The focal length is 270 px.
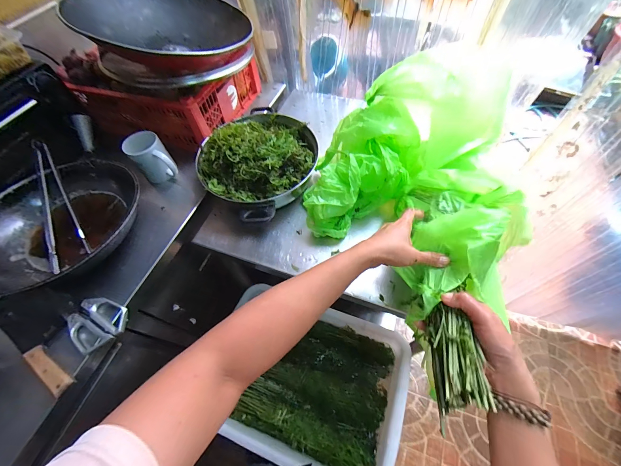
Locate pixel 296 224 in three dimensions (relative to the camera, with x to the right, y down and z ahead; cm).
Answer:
(-3.1, -1.9, 59.7)

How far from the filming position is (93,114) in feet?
2.286

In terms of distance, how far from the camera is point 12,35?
57.0 centimetres

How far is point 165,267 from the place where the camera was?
581mm

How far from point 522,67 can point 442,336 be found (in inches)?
24.77

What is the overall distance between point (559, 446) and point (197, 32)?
1840 millimetres

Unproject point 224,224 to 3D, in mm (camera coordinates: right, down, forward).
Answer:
(-194, -19, 608)

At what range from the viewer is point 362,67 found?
0.723m

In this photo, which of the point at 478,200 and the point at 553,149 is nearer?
the point at 478,200

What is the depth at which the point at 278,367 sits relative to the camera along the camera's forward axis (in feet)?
2.373

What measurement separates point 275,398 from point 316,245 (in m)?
0.424

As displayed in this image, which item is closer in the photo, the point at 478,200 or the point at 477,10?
the point at 478,200

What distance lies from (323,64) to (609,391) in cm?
161.1

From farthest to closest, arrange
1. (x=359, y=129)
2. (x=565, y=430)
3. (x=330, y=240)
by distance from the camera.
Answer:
1. (x=565, y=430)
2. (x=330, y=240)
3. (x=359, y=129)

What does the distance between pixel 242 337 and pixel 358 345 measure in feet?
1.946

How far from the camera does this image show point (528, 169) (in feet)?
2.082

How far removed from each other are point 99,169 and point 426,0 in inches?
32.04

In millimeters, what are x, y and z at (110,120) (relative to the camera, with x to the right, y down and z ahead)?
(-532, -300, 717)

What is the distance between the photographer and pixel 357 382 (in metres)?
0.698

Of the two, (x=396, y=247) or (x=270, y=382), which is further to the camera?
(x=270, y=382)

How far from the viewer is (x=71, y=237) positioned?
54.6cm

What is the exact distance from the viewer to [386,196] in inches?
21.65

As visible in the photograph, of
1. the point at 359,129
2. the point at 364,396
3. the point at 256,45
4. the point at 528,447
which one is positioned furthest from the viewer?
the point at 256,45
